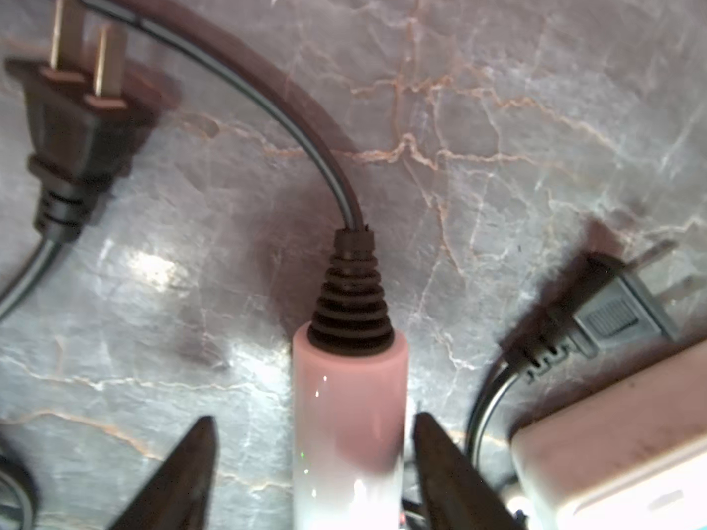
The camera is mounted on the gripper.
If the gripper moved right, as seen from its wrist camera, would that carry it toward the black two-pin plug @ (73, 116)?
No
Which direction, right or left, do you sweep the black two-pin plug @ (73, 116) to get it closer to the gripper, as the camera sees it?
Right
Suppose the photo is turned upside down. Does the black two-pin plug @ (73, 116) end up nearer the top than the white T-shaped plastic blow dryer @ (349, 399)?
No
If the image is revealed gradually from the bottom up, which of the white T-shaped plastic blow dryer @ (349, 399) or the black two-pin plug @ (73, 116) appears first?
The white T-shaped plastic blow dryer
